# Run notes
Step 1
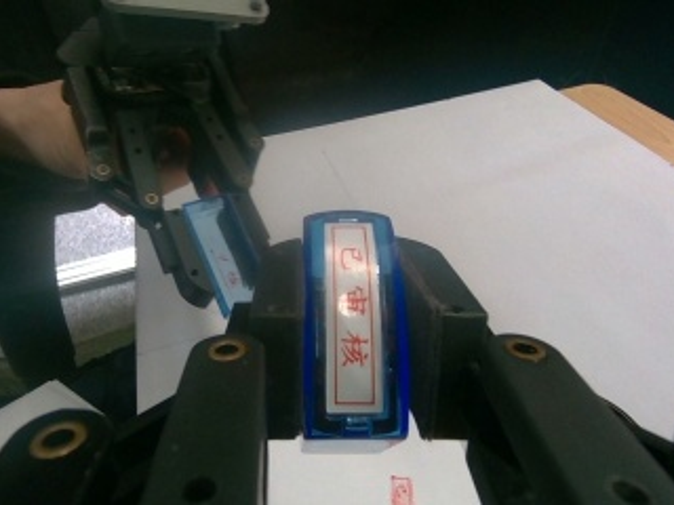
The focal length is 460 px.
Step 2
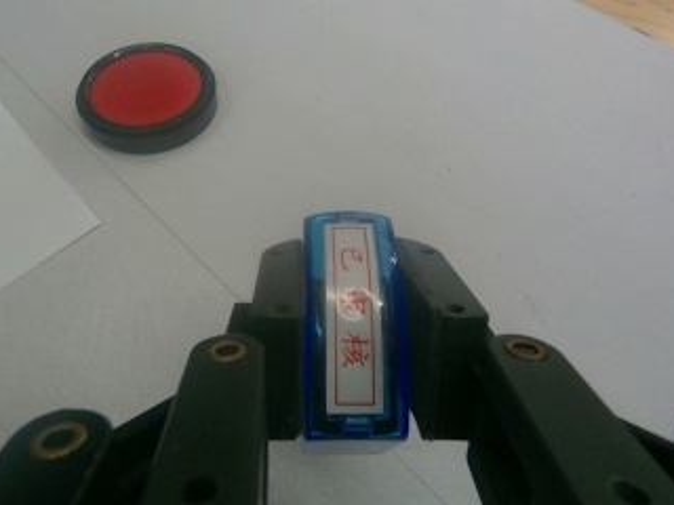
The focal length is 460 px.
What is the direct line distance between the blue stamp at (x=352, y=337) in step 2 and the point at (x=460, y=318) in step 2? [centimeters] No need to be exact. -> The estimated distance from the point at (x=460, y=318) in step 2 to the blue stamp at (x=352, y=337) in step 2 is 2 cm.
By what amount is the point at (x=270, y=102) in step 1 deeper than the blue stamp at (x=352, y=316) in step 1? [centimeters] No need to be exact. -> Along the depth axis, the point at (x=270, y=102) in step 1 lies beyond the blue stamp at (x=352, y=316) in step 1 by 110 cm.
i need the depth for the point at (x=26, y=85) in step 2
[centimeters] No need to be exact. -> The range from the camera to the point at (x=26, y=85) in step 2 is 24 cm.
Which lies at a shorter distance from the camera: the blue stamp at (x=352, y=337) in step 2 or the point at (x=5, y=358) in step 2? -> Looking at the blue stamp at (x=352, y=337) in step 2 and the point at (x=5, y=358) in step 2, what sits nearer the lens is the blue stamp at (x=352, y=337) in step 2.
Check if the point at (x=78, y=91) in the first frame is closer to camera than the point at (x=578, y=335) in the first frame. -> Yes
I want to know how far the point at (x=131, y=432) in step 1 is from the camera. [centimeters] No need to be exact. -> Relative to the camera, the point at (x=131, y=432) in step 1 sits at a depth of 6 cm.
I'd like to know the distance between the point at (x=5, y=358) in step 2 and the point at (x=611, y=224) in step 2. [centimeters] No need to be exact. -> The real-world distance between the point at (x=5, y=358) in step 2 and the point at (x=611, y=224) in step 2 is approximately 26 cm.
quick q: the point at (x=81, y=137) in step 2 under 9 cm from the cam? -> No
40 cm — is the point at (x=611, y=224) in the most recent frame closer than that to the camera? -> Yes
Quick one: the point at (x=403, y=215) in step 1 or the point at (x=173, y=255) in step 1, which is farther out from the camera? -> From the camera's viewpoint, the farther of the point at (x=173, y=255) in step 1 and the point at (x=403, y=215) in step 1 is the point at (x=403, y=215) in step 1.
